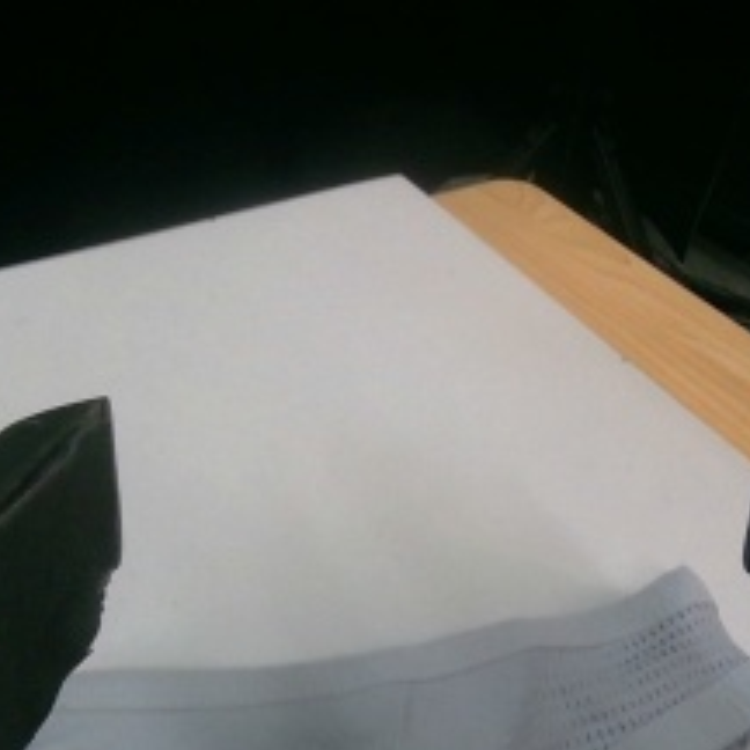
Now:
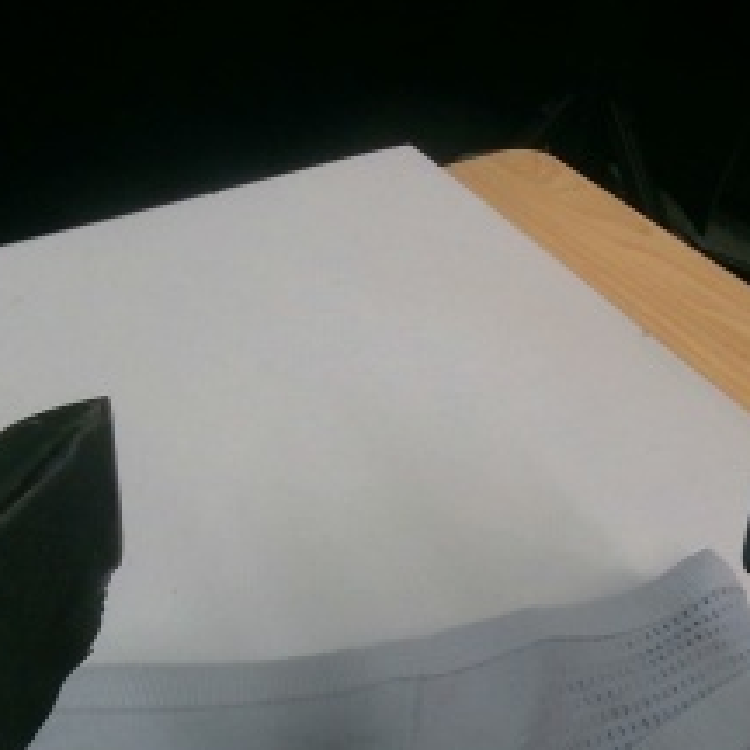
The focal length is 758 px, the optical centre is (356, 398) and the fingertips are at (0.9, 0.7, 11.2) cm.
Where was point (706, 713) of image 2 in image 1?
[678, 719]
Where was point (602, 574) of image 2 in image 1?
[583, 588]
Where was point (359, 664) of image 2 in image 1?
[353, 669]
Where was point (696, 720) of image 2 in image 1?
[669, 725]
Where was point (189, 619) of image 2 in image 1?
[186, 628]
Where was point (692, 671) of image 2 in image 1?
[666, 680]
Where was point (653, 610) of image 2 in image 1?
[631, 622]
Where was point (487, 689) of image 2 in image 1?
[474, 693]
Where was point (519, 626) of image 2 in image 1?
[505, 636]
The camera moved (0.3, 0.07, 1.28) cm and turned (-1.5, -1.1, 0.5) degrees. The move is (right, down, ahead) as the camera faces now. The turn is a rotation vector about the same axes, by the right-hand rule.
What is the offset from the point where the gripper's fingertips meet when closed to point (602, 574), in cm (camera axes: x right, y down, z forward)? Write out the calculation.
Match in image 1: (583, 588)
Lens distortion: small
Without the rotation = (583, 588) rotated by (1.5, 1.1, -0.5) degrees = (599, 566)
Shift in y = 566 - 574 = -8 px, too small to triangulate
Depth ≈ 24.3 cm
Right of the camera = (x - centre x) × depth / focal length = (602 - 356) × 24.3 / 758 = 7.9 cm
Down from the camera = (y - centre y) × depth / focal length = (574 - 398) × 24.3 / 758 = 5.6 cm
From the fingertips = (right, down, depth) - fingertips = (7.9, 5.6, 24.3) - (0.9, 0.7, 11.2) = (7.0, 4.9, 13.1) cm
Between the fingers? no
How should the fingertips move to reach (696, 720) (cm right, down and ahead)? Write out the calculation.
Match in image 1: (669, 725)
Lens distortion: small
Without the rotation = (669, 725) rotated by (1.5, 1.1, -0.5) degrees = (685, 701)
Shift in y = 701 - 720 = -19 px
Pixels from centre = 701 - 398 = 303 px
Depth = (focal length × move down - pixels from centre × move ahead) / shift = (758 × 0.07 - 303 × 1.28) / (-19) = (53.06 - 387.84) / (-19) = -334.78 / (-19) = 17.6 cm
Right of the camera ≈ 8.0 cm
Down from the camera ≈ 7.6 cm
From the fingertips = (right, down, depth) - fingertips = (8.0, 7.6, 17.6) - (0.9, 0.7, 11.2) = (7.1, 6.9, 6.4) cm
Between the fingers? no
